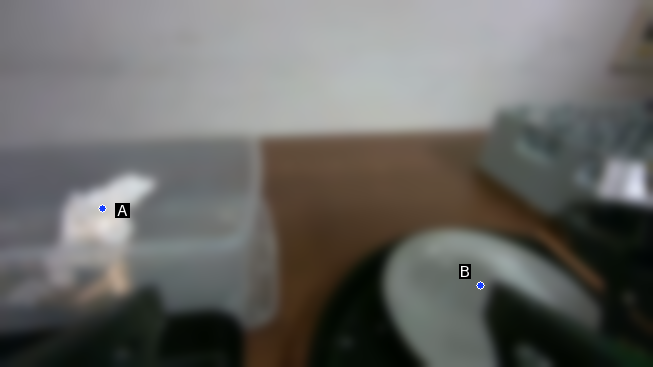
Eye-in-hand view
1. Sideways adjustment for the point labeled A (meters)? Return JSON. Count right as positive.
{"right_m": -0.220}
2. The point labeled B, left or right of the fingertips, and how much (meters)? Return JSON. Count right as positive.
{"right_m": 0.151}
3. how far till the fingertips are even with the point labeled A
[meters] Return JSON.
{"value_m": 0.207}
